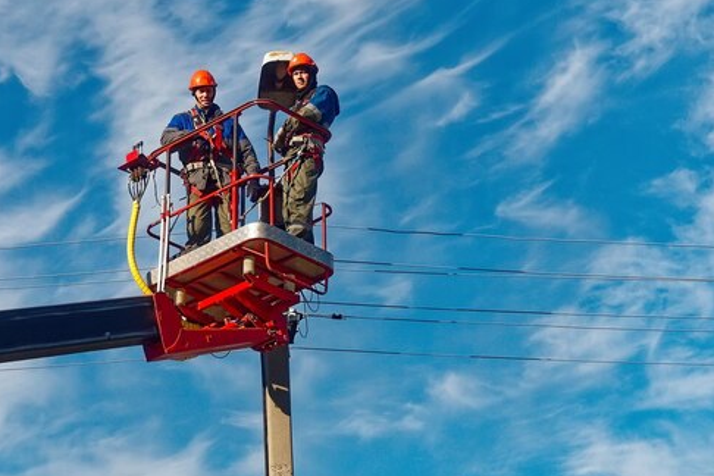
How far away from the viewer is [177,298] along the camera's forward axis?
1473 centimetres

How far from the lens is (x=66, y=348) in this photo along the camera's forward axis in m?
13.0

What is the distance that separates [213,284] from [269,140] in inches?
88.9

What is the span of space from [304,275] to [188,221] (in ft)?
5.28

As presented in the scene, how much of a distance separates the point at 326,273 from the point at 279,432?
5.85 feet

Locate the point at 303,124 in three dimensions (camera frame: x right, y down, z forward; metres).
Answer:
(-0.60, -1.27, 15.30)

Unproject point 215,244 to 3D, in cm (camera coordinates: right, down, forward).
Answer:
(-147, 7, 1417)

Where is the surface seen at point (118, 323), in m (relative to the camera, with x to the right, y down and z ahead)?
(-2.37, 0.85, 13.55)

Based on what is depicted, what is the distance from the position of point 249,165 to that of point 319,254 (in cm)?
155

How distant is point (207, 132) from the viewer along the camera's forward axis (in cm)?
1556

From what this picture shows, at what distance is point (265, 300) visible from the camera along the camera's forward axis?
1478 cm

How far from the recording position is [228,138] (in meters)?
15.5

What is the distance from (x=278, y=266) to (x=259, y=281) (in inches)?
10.4

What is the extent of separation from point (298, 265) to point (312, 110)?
1.88 m

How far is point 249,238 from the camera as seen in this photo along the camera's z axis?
1382cm

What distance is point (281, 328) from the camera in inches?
580

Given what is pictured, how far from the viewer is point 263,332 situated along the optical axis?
14.6m

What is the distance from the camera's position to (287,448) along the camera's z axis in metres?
13.9
